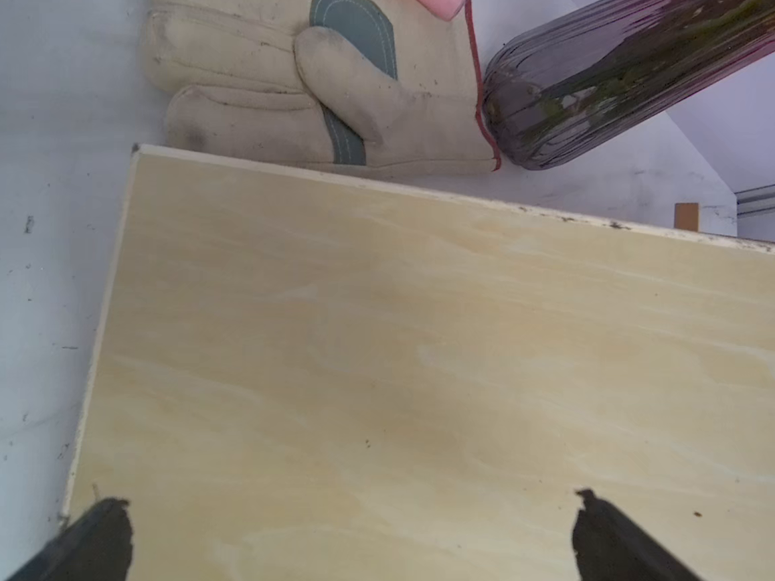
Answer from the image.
required TCP move to reach the glove at 314,70 = Left by 27 millimeters, up by 67 millimeters, forward by 216 millimeters
